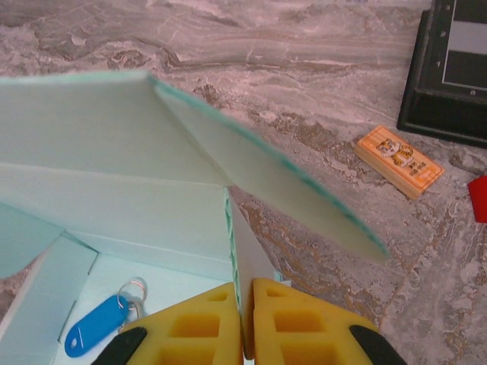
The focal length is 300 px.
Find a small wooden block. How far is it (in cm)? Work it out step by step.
Pixel: (398, 161)
Edges: (367, 134), (429, 186)
Span in the image = √((429 - 367)² + (186 - 134)²) = 81 px
Physical span ≈ 5.9 cm
Depth = focal length × physical span / span in the image = 300 × 5.9 / 81 = 21.9 cm
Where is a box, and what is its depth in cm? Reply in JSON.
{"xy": [119, 209], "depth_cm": 12.9}
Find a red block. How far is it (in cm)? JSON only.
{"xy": [475, 188], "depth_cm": 21.3}
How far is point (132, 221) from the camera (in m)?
0.14
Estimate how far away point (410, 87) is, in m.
0.27
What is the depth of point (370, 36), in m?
0.32
